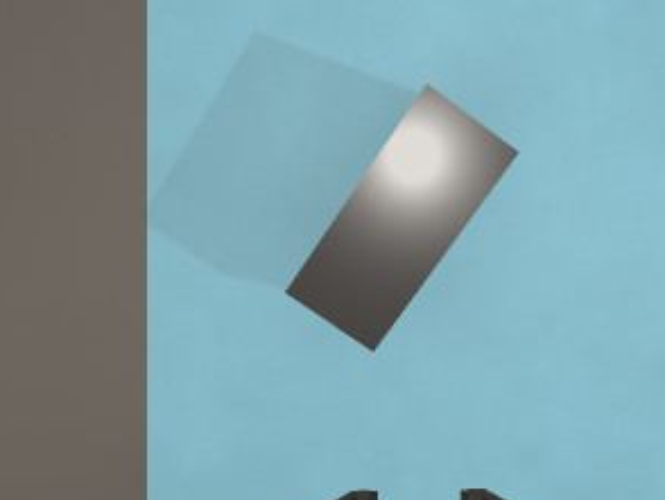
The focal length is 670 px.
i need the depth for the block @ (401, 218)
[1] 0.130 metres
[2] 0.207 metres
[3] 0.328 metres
[2]
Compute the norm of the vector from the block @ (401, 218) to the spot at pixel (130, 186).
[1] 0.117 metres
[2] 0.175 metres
[1]
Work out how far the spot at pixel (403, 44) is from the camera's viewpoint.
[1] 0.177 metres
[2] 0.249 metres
[2]
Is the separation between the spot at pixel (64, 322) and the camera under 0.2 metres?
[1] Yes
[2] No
[2]
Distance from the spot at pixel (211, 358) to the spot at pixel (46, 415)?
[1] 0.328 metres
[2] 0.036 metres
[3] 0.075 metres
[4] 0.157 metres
[3]
